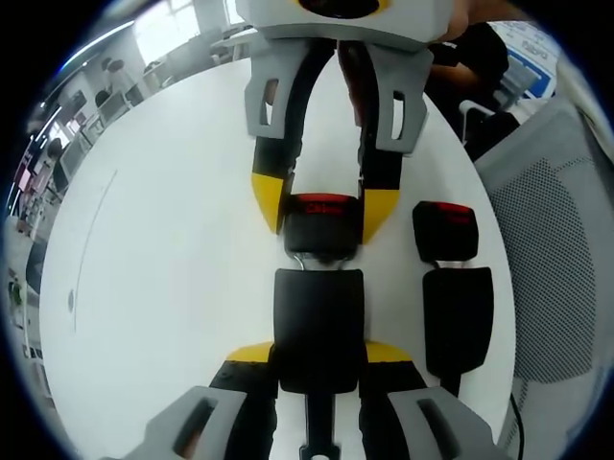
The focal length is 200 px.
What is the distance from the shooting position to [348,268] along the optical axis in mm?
137

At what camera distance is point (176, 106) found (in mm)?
252

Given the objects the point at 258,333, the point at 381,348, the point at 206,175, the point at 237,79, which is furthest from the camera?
the point at 237,79

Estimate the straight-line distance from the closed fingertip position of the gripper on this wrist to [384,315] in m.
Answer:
0.04

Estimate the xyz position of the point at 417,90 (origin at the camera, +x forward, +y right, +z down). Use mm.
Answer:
(75, 55, -82)

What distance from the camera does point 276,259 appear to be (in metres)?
0.14

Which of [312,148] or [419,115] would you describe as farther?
[312,148]

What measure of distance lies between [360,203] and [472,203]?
0.442 ft

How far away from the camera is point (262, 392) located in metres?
0.06

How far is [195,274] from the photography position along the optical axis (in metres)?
0.13

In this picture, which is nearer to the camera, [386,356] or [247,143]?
[386,356]

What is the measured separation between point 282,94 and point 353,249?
0.340 feet

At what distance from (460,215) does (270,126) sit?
0.457 feet

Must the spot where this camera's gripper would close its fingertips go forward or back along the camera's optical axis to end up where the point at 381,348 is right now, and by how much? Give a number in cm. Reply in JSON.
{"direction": "back", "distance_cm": 2.8}

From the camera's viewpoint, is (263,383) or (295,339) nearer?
(263,383)

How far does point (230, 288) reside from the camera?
132 millimetres

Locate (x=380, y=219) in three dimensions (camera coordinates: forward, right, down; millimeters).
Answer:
(126, 42, -16)

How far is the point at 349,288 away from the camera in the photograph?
99mm

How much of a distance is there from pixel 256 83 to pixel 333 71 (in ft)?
0.96

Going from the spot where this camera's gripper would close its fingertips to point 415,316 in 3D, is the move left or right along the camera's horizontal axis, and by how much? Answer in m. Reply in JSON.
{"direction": "right", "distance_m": 0.067}

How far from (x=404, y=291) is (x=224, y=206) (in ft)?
0.50

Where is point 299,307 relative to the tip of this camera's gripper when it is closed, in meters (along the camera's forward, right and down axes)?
(-0.019, -0.011, -0.027)

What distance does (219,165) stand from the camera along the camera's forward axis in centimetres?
17.6

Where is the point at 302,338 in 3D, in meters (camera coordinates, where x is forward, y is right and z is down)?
(0.091, -0.006, 0.046)

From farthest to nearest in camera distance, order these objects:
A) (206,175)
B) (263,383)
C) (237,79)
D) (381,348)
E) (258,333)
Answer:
(237,79), (206,175), (258,333), (381,348), (263,383)

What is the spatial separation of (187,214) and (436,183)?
0.763 feet

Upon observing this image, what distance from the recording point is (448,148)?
0.19 metres
